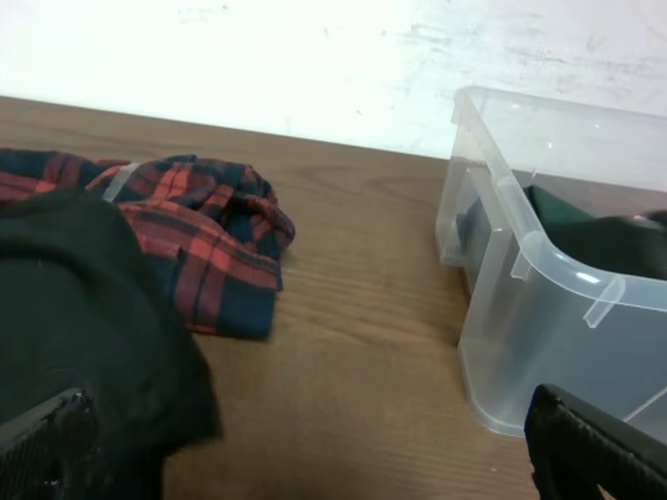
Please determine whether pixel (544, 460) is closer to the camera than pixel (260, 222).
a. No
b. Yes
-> b
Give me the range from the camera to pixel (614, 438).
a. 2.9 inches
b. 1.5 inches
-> a
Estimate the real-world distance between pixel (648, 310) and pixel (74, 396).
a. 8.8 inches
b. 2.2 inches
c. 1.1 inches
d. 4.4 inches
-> a
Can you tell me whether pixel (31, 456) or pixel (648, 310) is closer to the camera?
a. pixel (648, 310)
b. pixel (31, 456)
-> b
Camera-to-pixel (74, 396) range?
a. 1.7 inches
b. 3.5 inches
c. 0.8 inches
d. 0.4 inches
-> b
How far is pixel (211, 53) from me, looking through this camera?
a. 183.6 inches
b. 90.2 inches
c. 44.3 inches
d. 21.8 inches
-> d
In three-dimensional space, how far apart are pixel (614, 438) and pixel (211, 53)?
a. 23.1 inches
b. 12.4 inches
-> a
